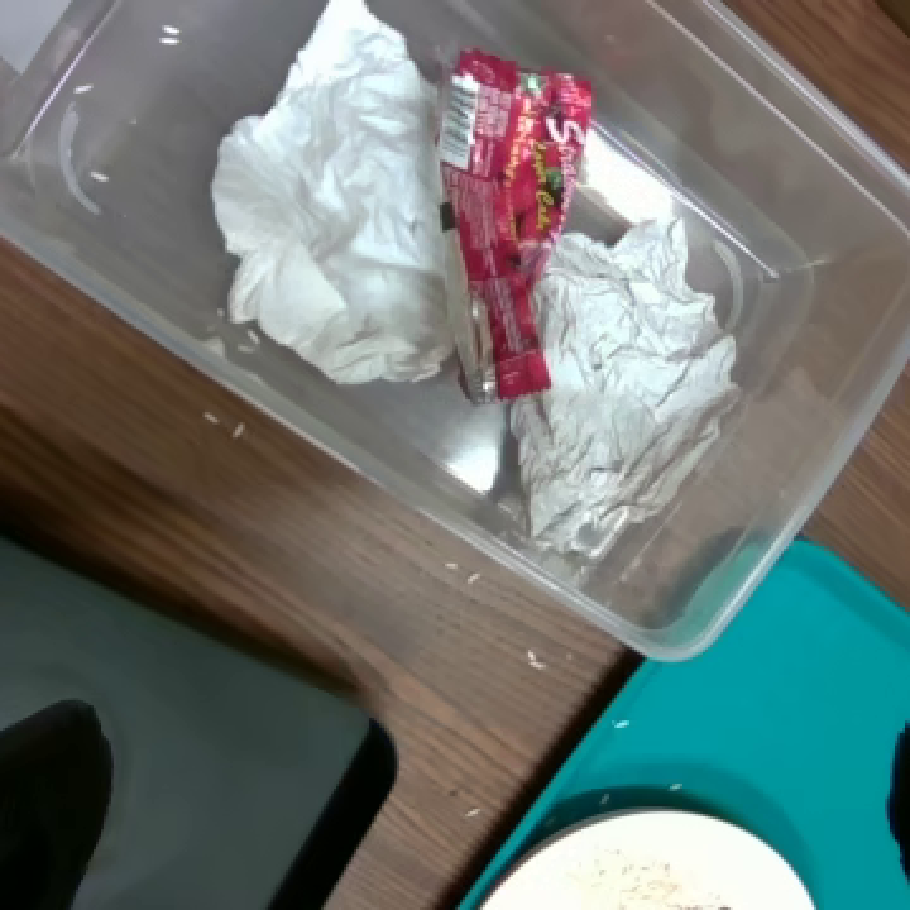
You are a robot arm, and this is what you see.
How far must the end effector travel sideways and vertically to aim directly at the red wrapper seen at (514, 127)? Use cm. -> 0.4 centimetres to the right and 4.7 centimetres up, then it's aligned.
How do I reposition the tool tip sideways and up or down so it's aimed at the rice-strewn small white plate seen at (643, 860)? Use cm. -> 6.7 centimetres to the right and 27.2 centimetres down to line up with the rice-strewn small white plate.
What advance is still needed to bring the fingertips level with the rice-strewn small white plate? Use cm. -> That'd be 19.5 centimetres.
